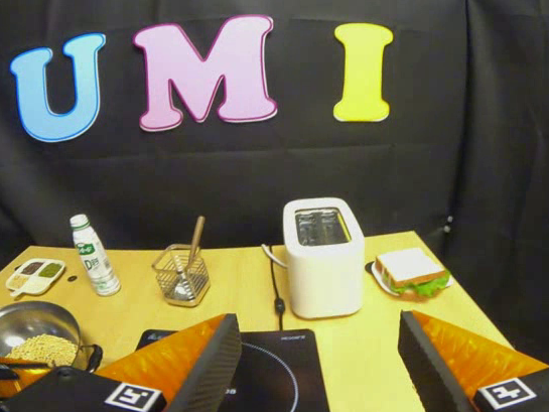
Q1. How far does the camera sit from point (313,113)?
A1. 87.5 cm

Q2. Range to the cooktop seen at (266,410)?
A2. 32.5 cm

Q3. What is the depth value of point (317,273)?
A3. 50.1 cm

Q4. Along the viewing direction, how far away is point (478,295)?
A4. 91.8 cm

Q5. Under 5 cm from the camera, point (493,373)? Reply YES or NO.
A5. NO

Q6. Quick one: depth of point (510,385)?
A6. 6.0 cm

